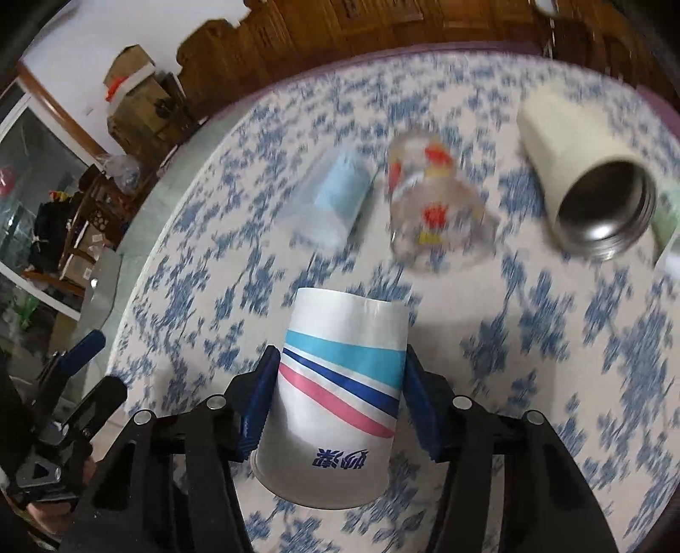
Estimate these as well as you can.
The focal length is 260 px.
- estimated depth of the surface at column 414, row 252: 18.8 cm
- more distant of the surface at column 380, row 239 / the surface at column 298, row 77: The surface at column 298, row 77
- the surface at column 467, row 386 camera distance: 13.4 cm
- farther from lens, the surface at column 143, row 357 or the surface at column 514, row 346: The surface at column 143, row 357
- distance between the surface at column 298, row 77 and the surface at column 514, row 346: 140.2 cm
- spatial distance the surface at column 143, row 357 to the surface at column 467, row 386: 37.5 cm
